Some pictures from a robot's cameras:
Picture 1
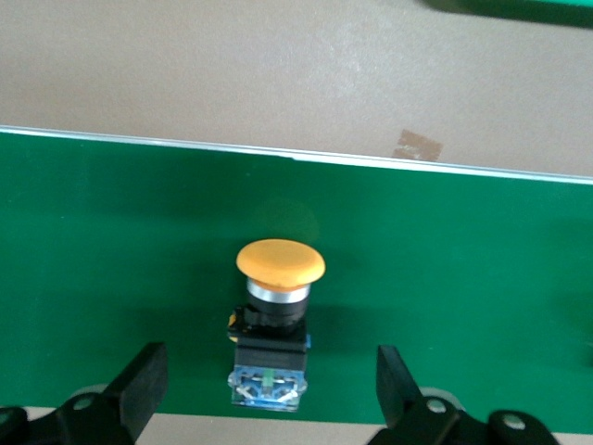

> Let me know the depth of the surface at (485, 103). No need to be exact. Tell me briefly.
It's roughly 0.22 meters from the lens.
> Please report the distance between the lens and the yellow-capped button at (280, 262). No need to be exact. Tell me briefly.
Looks like 0.16 meters.
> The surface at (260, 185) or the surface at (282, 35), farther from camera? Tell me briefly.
I'd go with the surface at (282, 35).
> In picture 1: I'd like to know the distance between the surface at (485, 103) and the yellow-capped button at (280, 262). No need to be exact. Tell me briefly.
Straight line: 0.17 meters.
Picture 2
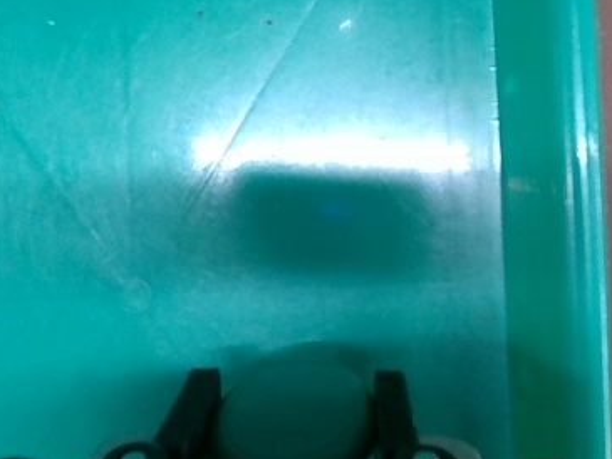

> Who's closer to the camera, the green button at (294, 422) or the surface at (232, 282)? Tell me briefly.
The green button at (294, 422) is the nearer one.
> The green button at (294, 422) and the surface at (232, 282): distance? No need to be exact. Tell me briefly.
Estimated: 0.06 meters.
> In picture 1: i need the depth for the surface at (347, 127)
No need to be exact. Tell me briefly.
0.23 meters, roughly.
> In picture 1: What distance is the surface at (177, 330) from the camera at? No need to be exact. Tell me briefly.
0.19 meters from the camera.
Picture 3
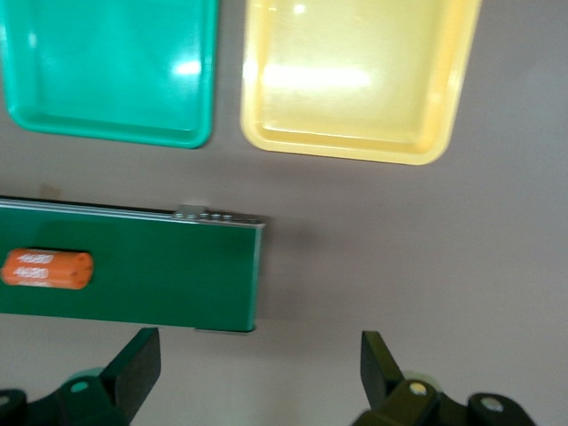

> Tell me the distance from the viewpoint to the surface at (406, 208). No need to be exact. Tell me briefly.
I'd estimate 0.49 meters.
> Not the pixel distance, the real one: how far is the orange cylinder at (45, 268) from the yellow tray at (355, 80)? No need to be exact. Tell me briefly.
Roughly 0.44 meters in a straight line.
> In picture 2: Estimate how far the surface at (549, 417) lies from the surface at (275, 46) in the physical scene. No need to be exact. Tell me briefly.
Close to 0.13 meters.
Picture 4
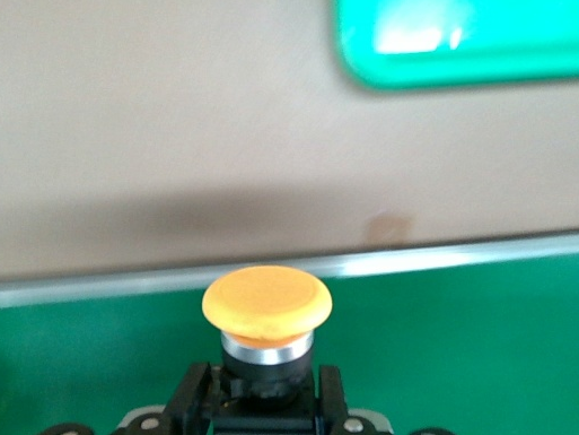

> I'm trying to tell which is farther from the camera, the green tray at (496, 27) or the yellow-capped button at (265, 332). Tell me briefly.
The green tray lies farther out.
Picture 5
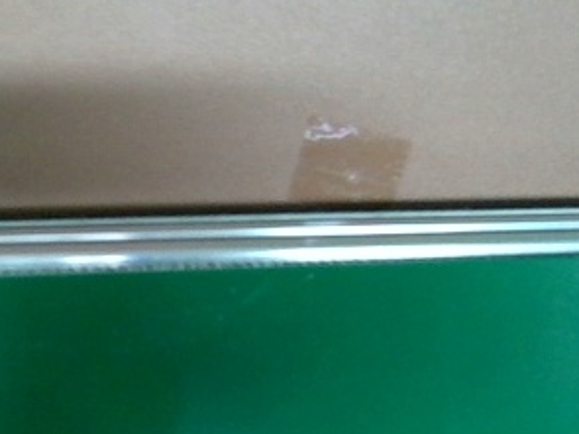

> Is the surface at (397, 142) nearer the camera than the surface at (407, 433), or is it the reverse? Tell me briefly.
Closer: the surface at (407, 433)
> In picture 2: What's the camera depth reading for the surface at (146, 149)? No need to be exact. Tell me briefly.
It's roughly 0.19 meters from the lens.
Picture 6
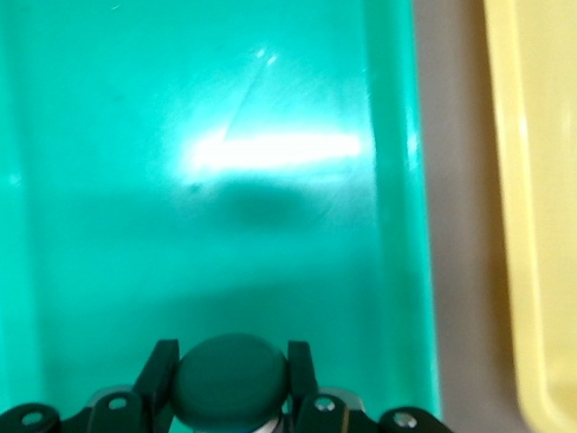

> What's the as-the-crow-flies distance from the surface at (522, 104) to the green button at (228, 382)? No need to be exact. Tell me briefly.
My estimate is 0.20 meters.
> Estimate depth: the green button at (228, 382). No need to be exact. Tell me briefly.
The depth is 0.13 meters.
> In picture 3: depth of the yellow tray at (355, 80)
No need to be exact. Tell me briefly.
Depth: 0.44 meters.
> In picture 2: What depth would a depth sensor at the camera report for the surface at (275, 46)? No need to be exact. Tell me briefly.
Roughly 0.18 meters.
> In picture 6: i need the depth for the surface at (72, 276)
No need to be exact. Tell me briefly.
About 0.27 meters.
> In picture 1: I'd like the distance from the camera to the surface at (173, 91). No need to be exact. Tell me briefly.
Maybe 0.22 meters.
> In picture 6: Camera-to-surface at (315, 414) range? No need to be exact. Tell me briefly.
It's roughly 0.11 meters from the lens.
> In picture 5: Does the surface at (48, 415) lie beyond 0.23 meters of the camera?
No.
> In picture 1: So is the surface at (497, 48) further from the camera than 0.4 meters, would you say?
No.
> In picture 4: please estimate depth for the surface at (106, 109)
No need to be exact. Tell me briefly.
I'd say 0.27 meters.
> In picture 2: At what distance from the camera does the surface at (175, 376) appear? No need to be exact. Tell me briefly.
Its depth is about 0.19 meters.
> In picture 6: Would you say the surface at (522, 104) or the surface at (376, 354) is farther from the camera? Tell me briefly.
That would be the surface at (376, 354).
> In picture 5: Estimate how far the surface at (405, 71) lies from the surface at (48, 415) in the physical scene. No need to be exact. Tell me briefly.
Close to 0.13 meters.
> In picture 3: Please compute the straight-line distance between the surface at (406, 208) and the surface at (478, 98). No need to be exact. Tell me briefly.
approx 0.17 meters
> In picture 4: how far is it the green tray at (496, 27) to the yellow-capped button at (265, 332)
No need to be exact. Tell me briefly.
It comes to 0.23 meters.
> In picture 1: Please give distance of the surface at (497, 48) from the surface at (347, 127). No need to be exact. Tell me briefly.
Around 0.10 meters.
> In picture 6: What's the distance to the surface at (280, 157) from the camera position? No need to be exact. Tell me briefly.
About 0.26 meters.
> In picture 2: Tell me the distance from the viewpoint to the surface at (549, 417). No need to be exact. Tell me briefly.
About 0.17 meters.
